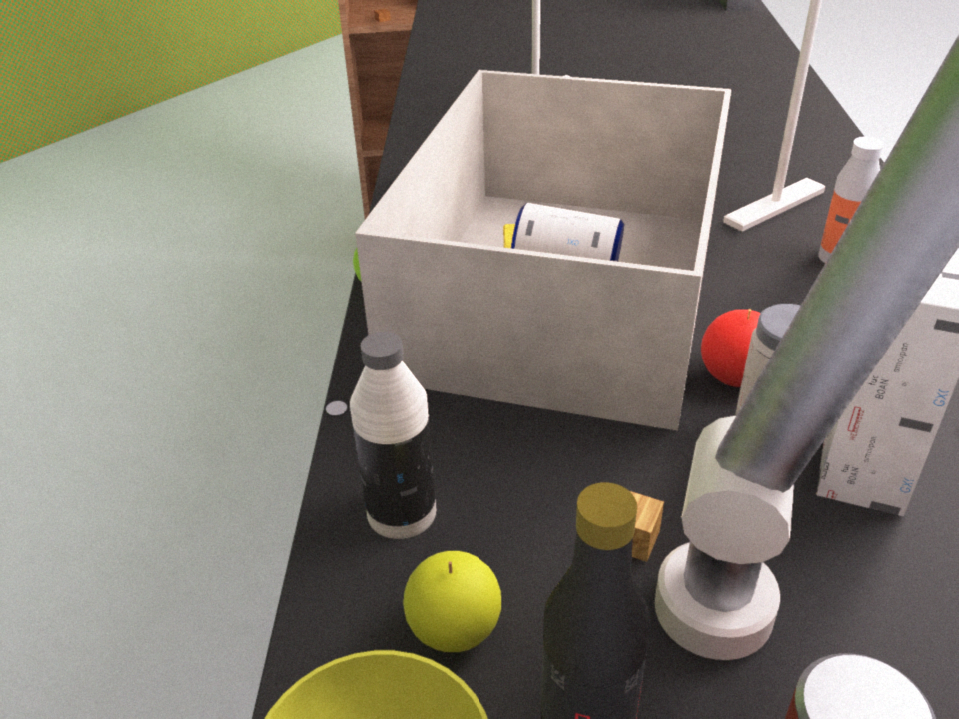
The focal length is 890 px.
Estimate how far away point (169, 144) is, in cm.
318.9
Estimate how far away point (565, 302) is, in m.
0.769
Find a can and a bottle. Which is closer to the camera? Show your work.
Can: pixel (567, 233), depth ≈ 92.2 cm
Bottle: pixel (596, 616), depth ≈ 47.2 cm
Comparison: 47.2 < 92.2
Answer: bottle
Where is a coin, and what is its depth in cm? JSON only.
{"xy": [336, 408], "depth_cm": 85.7}
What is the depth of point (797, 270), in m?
1.028
